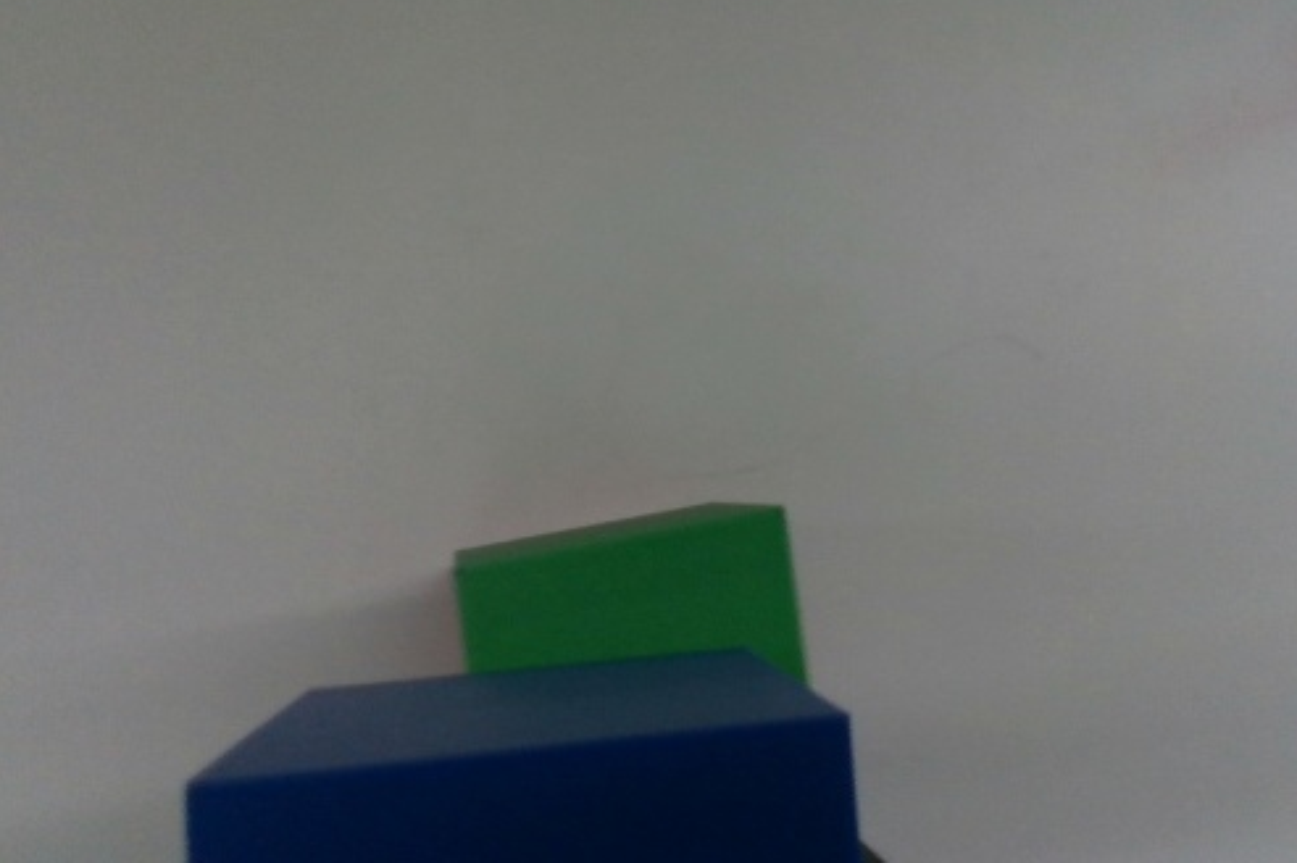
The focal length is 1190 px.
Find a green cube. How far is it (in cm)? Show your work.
Position in the image: (627, 593)
Endpoints: (456, 591), (795, 591)
Apparent size = 795 − 456 = 339 px
Physical size ≈ 6.4 cm
Depth = focal length × physical size / apparent size = 1190 × 6.4 / 339 = 22.5 cm
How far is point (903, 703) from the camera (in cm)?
27.2
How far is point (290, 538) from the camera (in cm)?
26.0
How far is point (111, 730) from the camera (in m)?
0.260
